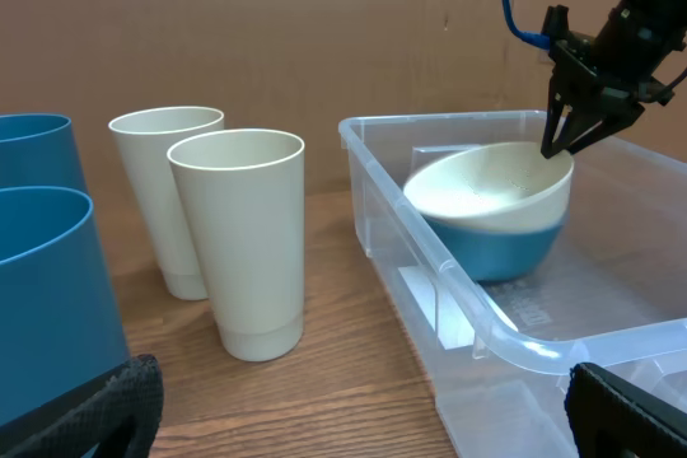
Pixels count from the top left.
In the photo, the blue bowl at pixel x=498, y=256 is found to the right of the gripper.
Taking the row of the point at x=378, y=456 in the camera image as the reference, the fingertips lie above it.
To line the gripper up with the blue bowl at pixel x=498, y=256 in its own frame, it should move 0.12 meters to the right and 0.12 meters down.
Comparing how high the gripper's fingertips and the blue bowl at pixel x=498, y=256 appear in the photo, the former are lower.
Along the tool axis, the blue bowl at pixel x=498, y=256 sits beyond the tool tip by 0.26 meters.
